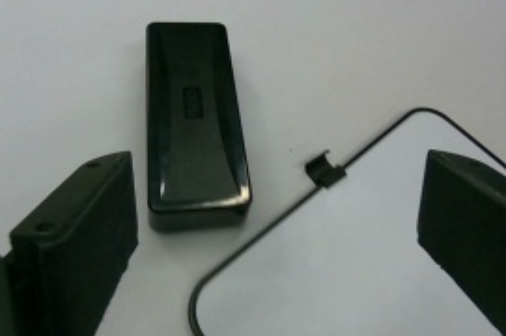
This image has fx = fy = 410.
1. More than 0.02 m wide: is that true of the black rectangular eraser block at (193,124)?
A. Yes B. No
A
2. Along the viewing direction, how far away is the black rectangular eraser block at (193,124)?
A. 0.04 m B. 0.21 m C. 0.10 m D. 0.02 m
B
